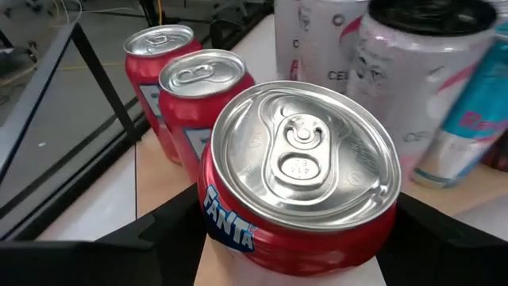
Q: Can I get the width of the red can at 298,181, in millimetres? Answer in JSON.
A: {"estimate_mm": 57}
